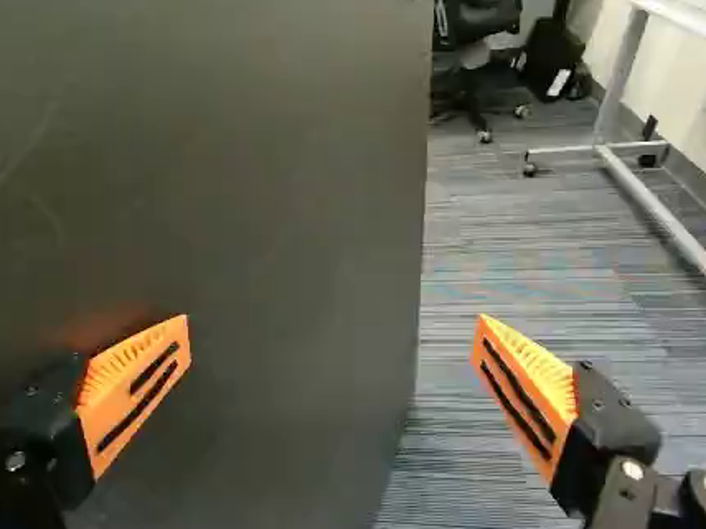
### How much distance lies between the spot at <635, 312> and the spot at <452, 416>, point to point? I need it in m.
0.66

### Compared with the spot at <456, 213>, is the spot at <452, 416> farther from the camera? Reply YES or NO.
NO.

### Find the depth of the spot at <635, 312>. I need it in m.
1.26

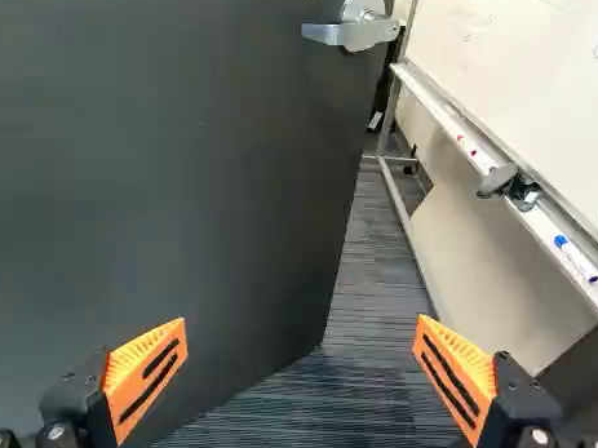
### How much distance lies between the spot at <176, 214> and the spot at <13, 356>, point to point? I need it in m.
0.36

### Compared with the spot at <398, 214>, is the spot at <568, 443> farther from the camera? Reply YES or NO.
NO.

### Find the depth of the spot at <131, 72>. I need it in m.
0.38

